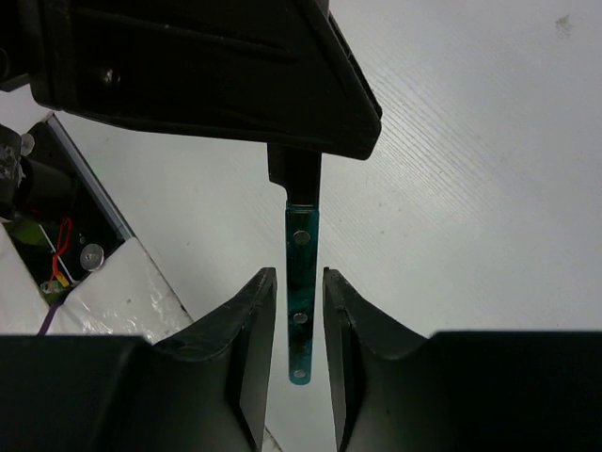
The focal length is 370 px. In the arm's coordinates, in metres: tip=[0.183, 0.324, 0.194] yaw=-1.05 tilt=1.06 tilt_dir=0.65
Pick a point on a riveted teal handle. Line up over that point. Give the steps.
Riveted teal handle: pixel (301, 236)
Going straight down, the gripper lands at: (297, 276)
Gap right in the picture ≈ 0.005 m
Gap up in the picture ≈ 0.013 m
Picture right, in the arm's axes = (cos(yaw), sin(yaw)) = (cos(-1.05), sin(-1.05)) = (0.498, -0.867)
Picture up, in the arm's axes = (-sin(yaw), cos(yaw)) = (0.867, 0.498)
Move = gap right × picture right + gap up × picture up = 0.005 × (0.498, -0.867) + 0.013 × (0.867, 0.498) = (0.014, 0.002) m
Goal = tip + move = (0.183, 0.324) + (0.014, 0.002) = (0.197, 0.326) m
Distance to move = √(0.014² + 0.002²) = 0.014 m
Lined up before the move (within 0.02 m)? 0.014 < 0.02, so yes
